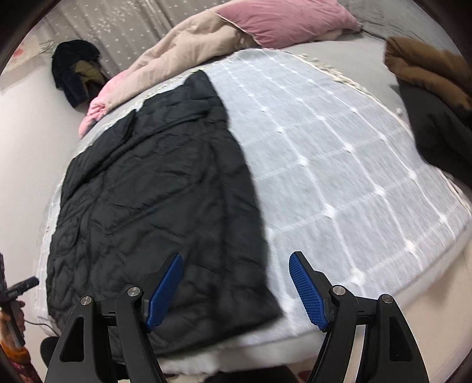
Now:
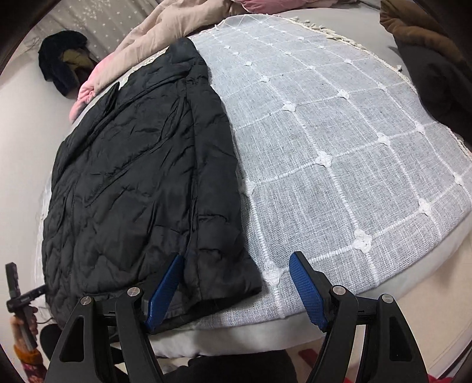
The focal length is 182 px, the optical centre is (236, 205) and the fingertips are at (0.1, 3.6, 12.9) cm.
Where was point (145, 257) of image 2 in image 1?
[179, 290]
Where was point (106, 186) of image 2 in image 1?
[132, 220]
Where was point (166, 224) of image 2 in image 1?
[202, 264]
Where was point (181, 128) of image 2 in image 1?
[209, 176]
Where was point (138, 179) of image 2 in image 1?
[170, 221]
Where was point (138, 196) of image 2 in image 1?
[171, 236]
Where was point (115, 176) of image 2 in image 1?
[143, 212]
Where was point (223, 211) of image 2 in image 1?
[255, 257]
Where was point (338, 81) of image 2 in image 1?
[344, 133]
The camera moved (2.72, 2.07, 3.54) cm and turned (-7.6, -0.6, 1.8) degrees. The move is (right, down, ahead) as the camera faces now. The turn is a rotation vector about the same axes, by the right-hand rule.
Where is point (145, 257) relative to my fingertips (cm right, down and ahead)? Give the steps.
Same point in image 1: (179, 290)
Lens distortion: too large to triangulate
Estimated depth ~ 14.9 cm
Right of the camera ~ -8.4 cm
Down from the camera ~ 4.8 cm
From the fingertips = (right, down, depth) - fingertips = (-8.4, 4.8, 14.9) - (0.1, 3.6, 12.9) = (-8.5, 1.2, 2.0) cm
Would the fingertips close on that exact spot? no
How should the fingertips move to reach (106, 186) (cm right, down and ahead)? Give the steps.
Same point in image 1: (132, 220)
Lens distortion: too large to triangulate
Estimated depth ~ 18.7 cm
Right of the camera ~ -16.5 cm
Down from the camera ~ -2.5 cm
From the fingertips = (right, down, depth) - fingertips = (-16.5, -2.5, 18.7) - (0.1, 3.6, 12.9) = (-16.6, -6.1, 5.8) cm
Would the fingertips close on that exact spot? no
